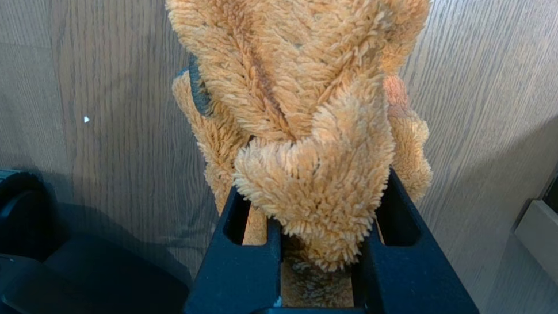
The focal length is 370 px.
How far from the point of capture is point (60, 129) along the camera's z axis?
45.6cm

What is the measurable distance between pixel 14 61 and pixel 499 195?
25.09 inches

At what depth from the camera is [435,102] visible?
17.28 inches

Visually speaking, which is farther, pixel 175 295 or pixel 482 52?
pixel 175 295

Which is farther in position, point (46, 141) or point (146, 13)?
point (46, 141)

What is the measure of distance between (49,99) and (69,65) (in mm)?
54

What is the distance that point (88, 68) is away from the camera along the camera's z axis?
0.42m

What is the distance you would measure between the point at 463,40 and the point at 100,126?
0.44m

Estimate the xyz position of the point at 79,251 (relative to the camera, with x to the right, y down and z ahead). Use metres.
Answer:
(-0.237, 0.111, 0.438)

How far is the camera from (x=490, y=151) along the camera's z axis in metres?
0.47

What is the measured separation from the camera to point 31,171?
484 millimetres

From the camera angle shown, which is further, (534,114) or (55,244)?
(55,244)

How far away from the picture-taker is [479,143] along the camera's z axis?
466 millimetres

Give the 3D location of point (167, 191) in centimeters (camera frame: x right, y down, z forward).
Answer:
(-15.0, 4.6, 49.4)

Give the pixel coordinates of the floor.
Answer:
(82,50)

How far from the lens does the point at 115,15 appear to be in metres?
0.39

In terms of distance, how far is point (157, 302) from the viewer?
0.45 m

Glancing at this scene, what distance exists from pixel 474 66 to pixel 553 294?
1.446 ft

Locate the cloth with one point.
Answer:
(301, 78)
